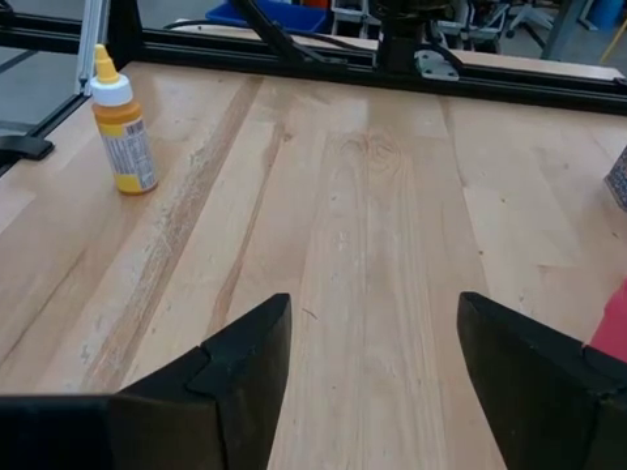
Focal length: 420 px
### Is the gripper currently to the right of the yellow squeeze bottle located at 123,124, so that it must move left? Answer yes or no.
yes

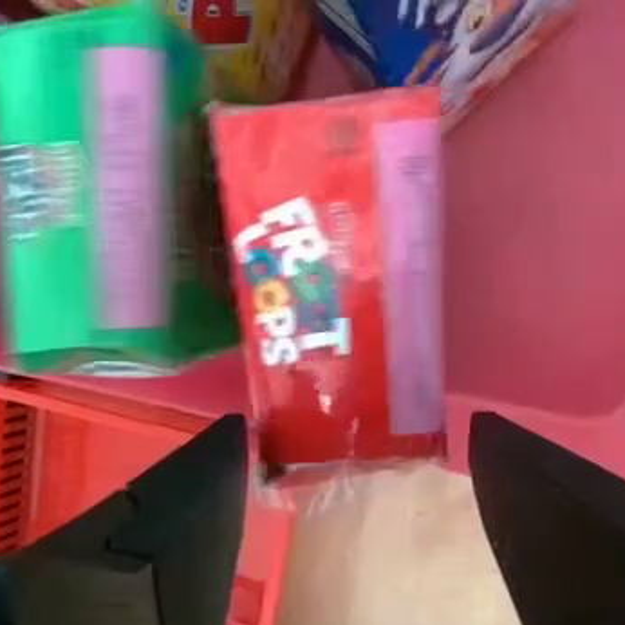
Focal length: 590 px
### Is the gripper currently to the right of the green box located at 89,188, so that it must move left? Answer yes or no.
yes

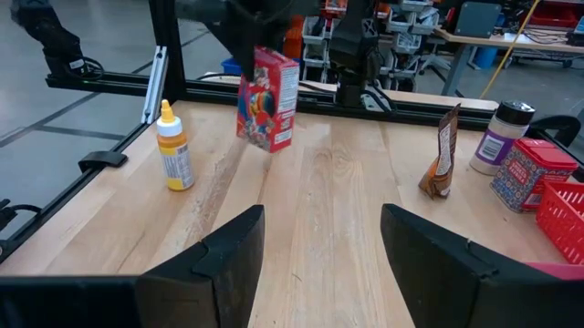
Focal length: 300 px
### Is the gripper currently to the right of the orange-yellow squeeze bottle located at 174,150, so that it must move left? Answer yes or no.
yes

